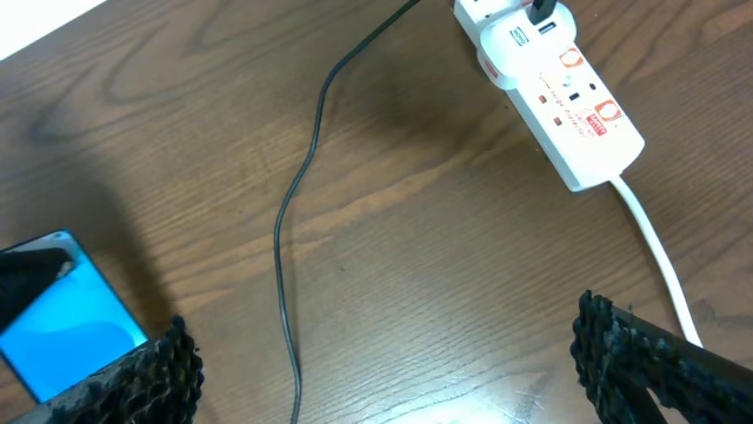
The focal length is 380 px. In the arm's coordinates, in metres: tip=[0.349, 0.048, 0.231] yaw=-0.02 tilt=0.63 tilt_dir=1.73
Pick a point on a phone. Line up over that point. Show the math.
Phone: pixel (77, 330)
Where the gripper would land: (410, 305)
Error right in the image ≈ -0.243 m
Error up in the image ≈ -0.020 m
Image right, in the arm's axes = (cos(yaw), sin(yaw)) = (cos(-0.02), sin(-0.02)) = (1.000, -0.020)
Image up, in the arm's axes = (-sin(yaw), cos(yaw)) = (0.020, 1.000)
Move = error right × image right + error up × image up = -0.243 × (1.000, -0.020) + (-0.020) × (0.020, 1.000) = (-0.243, -0.015) m
New position = tip + move = (0.349, 0.048) + (-0.243, -0.015) = (0.106, 0.033) m
Length of the move = √((-0.243)² + (-0.015)²) = 0.243 m
Lined up already (within 0.02 m)? 0.243 ≥ 0.02, so no
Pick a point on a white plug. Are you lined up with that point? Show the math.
White plug: pixel (532, 59)
Where the gripper would land: (410, 305)
Error right in the image ≈ 0.097 m
Error up in the image ≈ 0.186 m
Image right, in the arm's axes = (cos(yaw), sin(yaw)) = (cos(-0.02), sin(-0.02)) = (1.000, -0.020)
Image up, in the arm's axes = (-sin(yaw), cos(yaw)) = (0.020, 1.000)
Move = error right × image right + error up × image up = 0.097 × (1.000, -0.020) + 0.186 × (0.020, 1.000) = (0.101, 0.184) m
New position = tip + move = (0.349, 0.048) + (0.101, 0.184) = (0.450, 0.232) m
Length of the move = √(0.101² + 0.184²) = 0.210 m
Lined up (within 0.02 m)? 0.210 ≥ 0.02, so no
